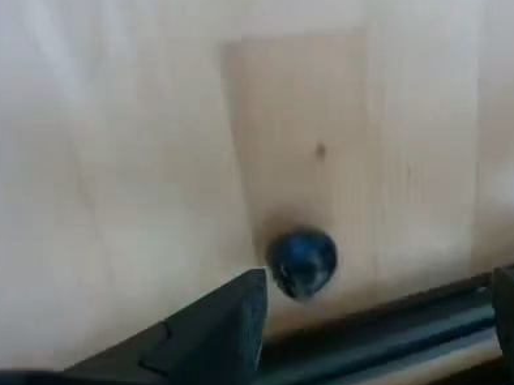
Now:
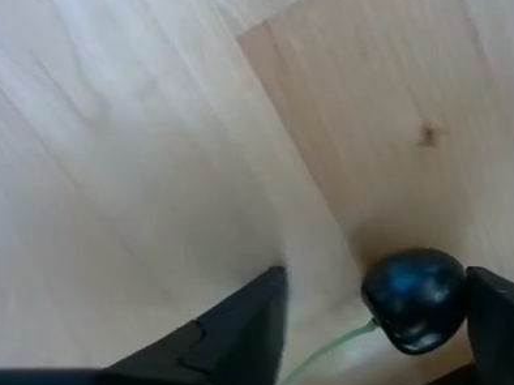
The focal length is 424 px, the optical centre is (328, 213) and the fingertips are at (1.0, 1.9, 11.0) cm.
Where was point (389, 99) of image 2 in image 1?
[303, 122]
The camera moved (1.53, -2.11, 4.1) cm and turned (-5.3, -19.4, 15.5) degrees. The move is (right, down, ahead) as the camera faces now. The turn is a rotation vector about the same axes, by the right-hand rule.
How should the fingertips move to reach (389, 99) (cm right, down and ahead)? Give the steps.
In image 1: (303, 122)
Lens distortion: small
Corrected for the turn = (303, 122) rotated by (5.3, 19.4, -15.5) degrees = (418, 67)
Parallax in y = 67 - 99 = -32 px
Pixels from centre = 67 - 213 = -146 px
Depth = (focal length · move down - pixels from centre · move ahead) / parallax = (424 · (-2.11) - (-146) · 4.1) / (-32) = (-894.64 - (-598.6)) / (-32) = -296.04 / (-32) = 9.3 cm
Right of the camera = (x - centre x) · depth / focal length = (389 - 328) · 9.3 / 424 = 1.3 cm
Down from the camera = (y - centre y) · depth / focal length = (99 - 213) · 9.3 / 424 = -2.5 cm
Offset = (right, down, depth) - fingertips = (1.3, -2.5, 9.3) - (1.0, 1.9, 11.0) = (0.3, -4.4, -1.7) cm
Between the fingers? no
